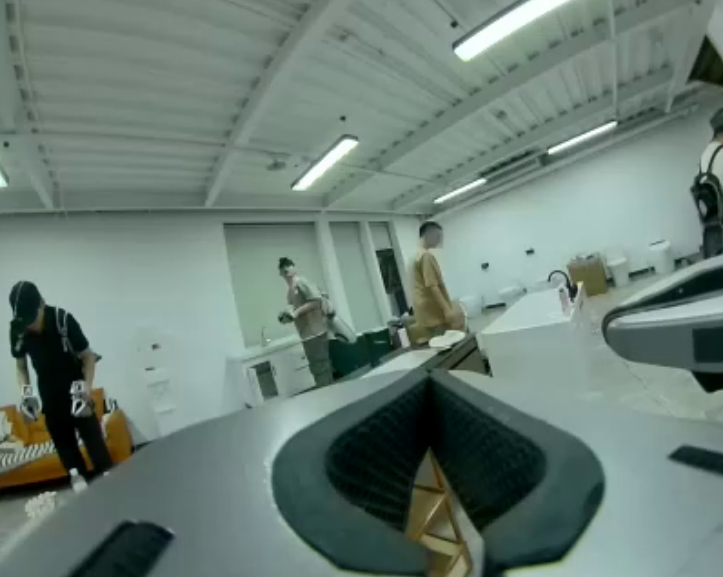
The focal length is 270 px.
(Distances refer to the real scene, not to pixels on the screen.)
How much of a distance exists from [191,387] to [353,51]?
12.256ft

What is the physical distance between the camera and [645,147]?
2698 millimetres

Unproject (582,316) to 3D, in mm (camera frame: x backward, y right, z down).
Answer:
(-1855, 1806, 308)

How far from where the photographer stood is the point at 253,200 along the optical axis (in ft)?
12.262

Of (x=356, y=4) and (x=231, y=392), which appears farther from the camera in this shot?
(x=231, y=392)

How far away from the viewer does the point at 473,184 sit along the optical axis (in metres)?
4.384

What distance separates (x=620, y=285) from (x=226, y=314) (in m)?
6.006

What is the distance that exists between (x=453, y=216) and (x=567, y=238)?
2.455 metres

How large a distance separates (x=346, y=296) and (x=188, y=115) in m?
3.493

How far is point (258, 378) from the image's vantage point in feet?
10.483

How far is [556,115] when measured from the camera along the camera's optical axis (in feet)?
8.994

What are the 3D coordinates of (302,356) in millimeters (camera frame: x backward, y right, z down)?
(-3554, -749, 861)

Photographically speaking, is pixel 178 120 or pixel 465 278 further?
pixel 465 278

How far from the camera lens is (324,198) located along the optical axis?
4.430 meters

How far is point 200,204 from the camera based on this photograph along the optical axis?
10.736ft

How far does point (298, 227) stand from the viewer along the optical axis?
449.3cm

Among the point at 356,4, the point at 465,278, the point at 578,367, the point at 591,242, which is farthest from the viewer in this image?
the point at 465,278

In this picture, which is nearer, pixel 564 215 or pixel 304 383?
pixel 304 383

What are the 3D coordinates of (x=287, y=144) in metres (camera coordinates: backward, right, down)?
(-2.710, -0.840, -1.501)

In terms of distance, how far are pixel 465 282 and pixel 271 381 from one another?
170.61 inches

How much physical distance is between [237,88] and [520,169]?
458.6 cm

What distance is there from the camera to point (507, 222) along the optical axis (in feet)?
15.909

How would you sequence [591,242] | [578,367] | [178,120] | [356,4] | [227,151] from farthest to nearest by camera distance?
[591,242] > [227,151] > [178,120] > [578,367] > [356,4]
